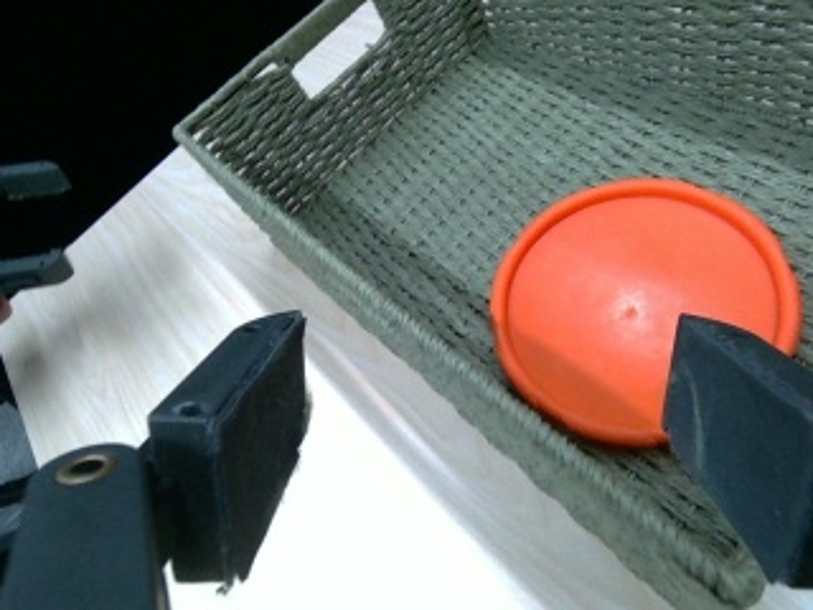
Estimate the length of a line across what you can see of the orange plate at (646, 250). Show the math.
Real span ≈ 14.9 cm
Edges: (516, 388), (757, 218)
Span in the image = √((757 − 516)² + (388 − 218)²) = 295 px
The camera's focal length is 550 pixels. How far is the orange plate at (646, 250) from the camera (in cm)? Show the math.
Depth = focal length × real span ÷ span in the image = 550 × 14.9 ÷ 295 = 27.8 cm
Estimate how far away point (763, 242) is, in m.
0.27
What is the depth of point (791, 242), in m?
0.29
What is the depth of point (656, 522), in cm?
14.6
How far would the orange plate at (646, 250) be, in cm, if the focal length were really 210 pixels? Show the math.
Depth = focal length × real span ÷ span in the image = 210 × 14.9 ÷ 295 = 10.6 cm
